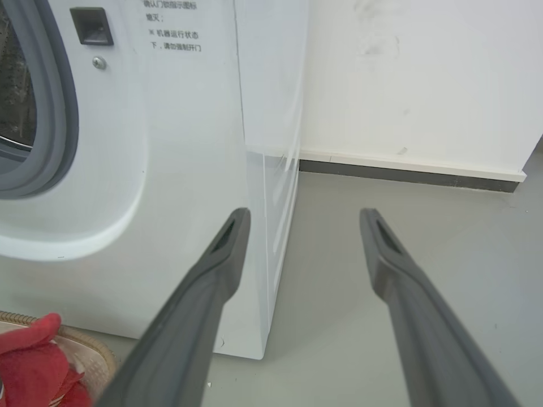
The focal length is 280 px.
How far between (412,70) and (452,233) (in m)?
0.43

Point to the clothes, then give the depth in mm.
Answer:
(14, 367), 323 mm

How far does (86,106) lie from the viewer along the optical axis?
0.23 metres

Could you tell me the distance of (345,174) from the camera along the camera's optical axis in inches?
35.40

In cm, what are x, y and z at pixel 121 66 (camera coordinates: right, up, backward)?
(-10.3, 9.5, -20.1)

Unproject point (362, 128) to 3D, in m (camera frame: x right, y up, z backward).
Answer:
(0.266, 0.220, -0.791)

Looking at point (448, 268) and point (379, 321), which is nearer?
point (379, 321)

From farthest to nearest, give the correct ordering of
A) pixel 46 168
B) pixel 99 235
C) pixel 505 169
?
pixel 505 169
pixel 99 235
pixel 46 168

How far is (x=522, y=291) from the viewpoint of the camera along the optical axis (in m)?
0.53

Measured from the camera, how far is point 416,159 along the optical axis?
80.6 centimetres

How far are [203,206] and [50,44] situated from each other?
0.519 feet

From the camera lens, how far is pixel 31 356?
340 millimetres

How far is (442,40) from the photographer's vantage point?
2.005ft

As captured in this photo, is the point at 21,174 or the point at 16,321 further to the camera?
the point at 16,321

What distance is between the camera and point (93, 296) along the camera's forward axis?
1.318 feet

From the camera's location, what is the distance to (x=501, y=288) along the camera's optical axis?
0.54m

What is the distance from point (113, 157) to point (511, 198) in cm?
101.1

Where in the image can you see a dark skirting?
[409,175]

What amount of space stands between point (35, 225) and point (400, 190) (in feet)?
2.72
